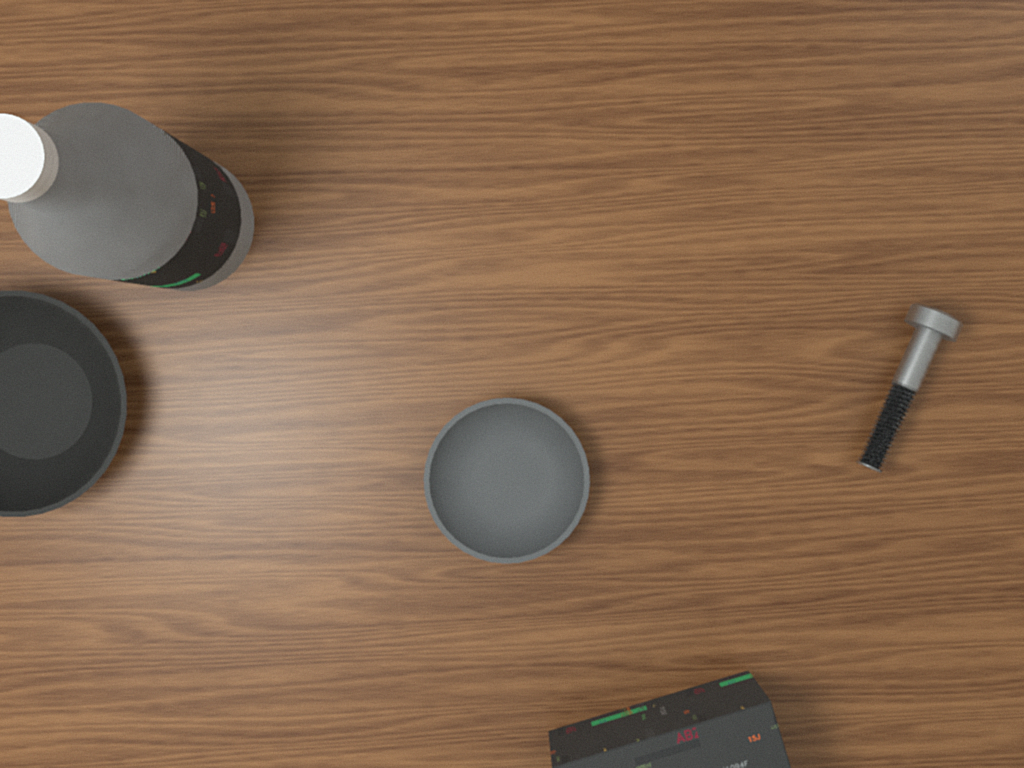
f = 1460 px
1. Would you say the bolt at (909,377) or the bottle at (122,199) is farther from the camera?
The bolt.
2. Estimate the real-world distance between the bolt at (909,377) and the bottle at (122,199).
~43.6 centimetres.
3. What's the z-distance of the bowl at (506,480) from the camera?
~82.6 centimetres.
4. what depth is the point at (513,400) at
~80.5 centimetres.
